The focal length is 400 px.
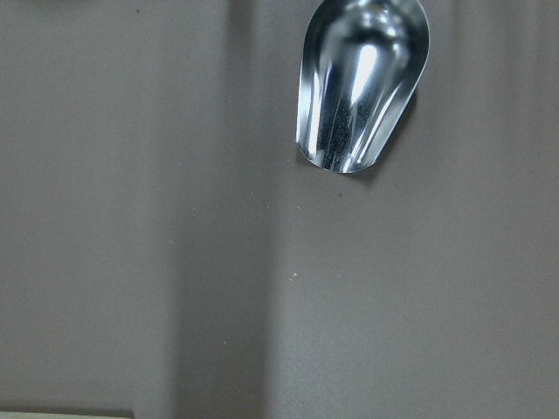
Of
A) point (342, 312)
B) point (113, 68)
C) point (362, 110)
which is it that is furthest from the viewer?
point (113, 68)

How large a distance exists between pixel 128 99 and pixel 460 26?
0.301m

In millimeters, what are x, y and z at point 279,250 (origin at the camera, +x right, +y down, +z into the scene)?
(-1, 37, 358)

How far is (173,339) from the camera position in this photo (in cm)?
36.5

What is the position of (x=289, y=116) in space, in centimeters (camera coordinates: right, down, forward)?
(0.8, -8.2, 35.9)

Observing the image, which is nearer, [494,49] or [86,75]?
[494,49]

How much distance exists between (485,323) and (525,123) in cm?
17.2

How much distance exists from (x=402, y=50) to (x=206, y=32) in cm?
17.4

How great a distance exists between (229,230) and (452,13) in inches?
10.61

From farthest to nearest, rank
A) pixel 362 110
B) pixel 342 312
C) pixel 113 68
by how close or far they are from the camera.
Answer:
pixel 113 68
pixel 342 312
pixel 362 110

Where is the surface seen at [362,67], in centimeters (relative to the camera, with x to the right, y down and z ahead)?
(6.6, -11.3, 32.5)

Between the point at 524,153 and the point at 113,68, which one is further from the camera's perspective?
the point at 113,68

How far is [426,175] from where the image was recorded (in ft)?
1.137

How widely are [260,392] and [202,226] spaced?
0.156 metres

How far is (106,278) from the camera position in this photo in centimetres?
37.2

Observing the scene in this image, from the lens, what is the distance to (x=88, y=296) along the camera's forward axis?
0.373m

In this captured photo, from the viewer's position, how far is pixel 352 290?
351 mm

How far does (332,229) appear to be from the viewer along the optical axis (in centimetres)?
35.4

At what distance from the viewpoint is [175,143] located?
0.368 meters

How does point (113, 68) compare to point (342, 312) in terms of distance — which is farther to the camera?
point (113, 68)

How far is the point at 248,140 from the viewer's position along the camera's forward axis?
0.362 metres

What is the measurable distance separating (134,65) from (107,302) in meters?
0.221

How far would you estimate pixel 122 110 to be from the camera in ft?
1.225
